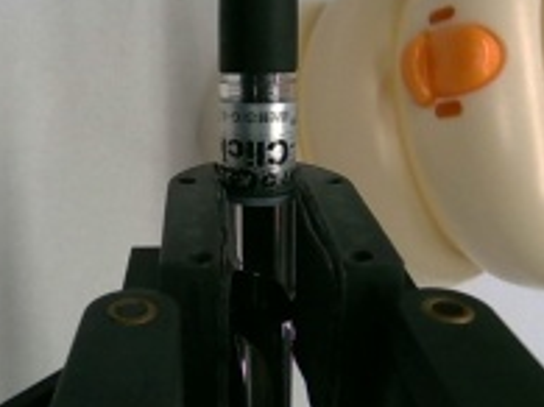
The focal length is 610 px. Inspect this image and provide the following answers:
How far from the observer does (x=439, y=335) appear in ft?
0.228

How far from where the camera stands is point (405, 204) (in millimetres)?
164

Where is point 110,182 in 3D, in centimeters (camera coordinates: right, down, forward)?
(-4.6, -0.6, 16.8)

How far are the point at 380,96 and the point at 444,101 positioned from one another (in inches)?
0.78

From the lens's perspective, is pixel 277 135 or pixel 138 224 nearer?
pixel 277 135

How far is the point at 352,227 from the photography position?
0.086 metres

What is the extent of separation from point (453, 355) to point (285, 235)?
0.092ft

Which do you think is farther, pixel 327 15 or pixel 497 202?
pixel 327 15

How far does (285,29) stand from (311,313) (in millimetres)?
38

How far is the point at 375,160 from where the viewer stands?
0.161 metres

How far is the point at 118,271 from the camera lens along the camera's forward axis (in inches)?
6.62

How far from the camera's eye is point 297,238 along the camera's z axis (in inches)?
3.47

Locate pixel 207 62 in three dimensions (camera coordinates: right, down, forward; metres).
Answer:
(-0.022, -0.047, 0.201)

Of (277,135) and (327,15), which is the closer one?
(277,135)

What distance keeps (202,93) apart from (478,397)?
0.504 ft

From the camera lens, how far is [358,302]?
0.255ft

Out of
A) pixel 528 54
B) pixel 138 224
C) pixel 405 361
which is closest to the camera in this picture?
pixel 405 361

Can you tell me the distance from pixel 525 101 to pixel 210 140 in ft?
0.317

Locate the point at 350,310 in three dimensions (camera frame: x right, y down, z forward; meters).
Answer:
(0.009, 0.013, 0.078)

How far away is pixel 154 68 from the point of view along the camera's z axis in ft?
0.602

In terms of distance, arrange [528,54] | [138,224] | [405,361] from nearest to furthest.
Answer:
[405,361] → [528,54] → [138,224]

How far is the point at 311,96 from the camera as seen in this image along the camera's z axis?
0.171 m
